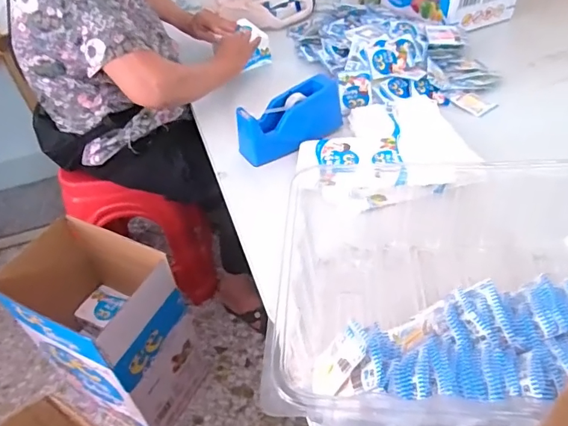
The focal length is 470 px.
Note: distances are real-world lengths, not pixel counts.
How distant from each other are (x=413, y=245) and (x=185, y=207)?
840 mm

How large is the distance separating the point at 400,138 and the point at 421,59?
270 mm

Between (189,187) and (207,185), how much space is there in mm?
51

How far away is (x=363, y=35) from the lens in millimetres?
1039

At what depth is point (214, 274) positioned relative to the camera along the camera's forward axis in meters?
1.51

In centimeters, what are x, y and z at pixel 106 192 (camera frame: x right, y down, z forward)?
(-46.5, -5.4, 122.5)

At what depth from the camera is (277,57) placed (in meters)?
1.26

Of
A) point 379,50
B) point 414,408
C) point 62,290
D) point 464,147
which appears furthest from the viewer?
point 62,290

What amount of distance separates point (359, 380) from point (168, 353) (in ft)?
2.32

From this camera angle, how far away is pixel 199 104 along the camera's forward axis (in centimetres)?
102.3

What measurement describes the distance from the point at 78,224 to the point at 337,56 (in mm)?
738

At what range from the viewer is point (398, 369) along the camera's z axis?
0.47 metres

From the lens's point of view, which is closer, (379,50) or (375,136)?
(375,136)

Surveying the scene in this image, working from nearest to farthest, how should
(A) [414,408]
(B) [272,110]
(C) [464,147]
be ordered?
(A) [414,408], (C) [464,147], (B) [272,110]

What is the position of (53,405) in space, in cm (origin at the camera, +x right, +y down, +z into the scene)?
(-42.2, 35.4, 85.9)

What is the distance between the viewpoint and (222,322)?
4.524 feet

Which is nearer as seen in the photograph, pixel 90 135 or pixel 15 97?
pixel 90 135

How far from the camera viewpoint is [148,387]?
104.8cm

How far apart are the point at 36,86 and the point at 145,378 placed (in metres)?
0.67

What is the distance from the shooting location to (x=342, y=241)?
70.7cm

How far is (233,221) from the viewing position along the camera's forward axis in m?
0.83

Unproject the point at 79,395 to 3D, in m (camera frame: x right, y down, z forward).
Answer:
(-0.565, 0.505, 1.296)

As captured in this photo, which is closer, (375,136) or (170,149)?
(375,136)
